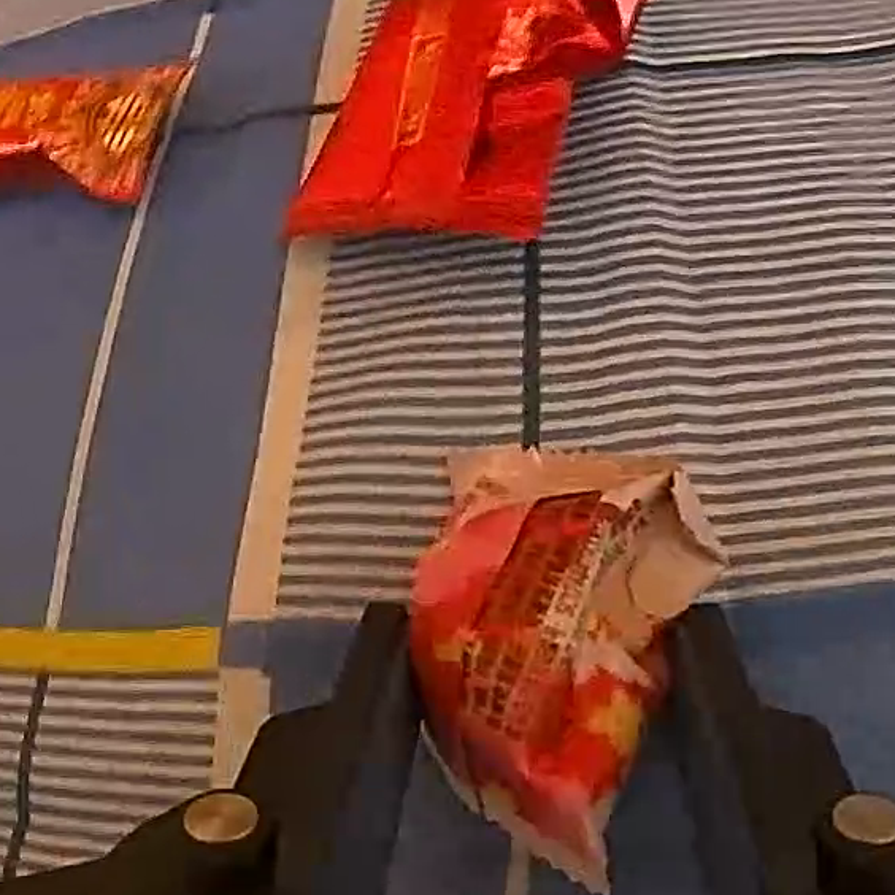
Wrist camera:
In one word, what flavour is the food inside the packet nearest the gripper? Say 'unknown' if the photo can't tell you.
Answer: Unknown
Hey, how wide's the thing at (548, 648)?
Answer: A gripper closing on the thing at (548, 648) needs an opening of about 2.9 cm.
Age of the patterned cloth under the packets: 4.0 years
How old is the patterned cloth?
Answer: 4.0 years
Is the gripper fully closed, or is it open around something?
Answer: Open around a packet
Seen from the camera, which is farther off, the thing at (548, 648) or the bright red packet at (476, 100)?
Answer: Between the thing at (548, 648) and the bright red packet at (476, 100), the one lying at greater depth is the bright red packet.
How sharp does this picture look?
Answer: It looks somewhat soft and blurry, so the small print on the packets is hard to read.
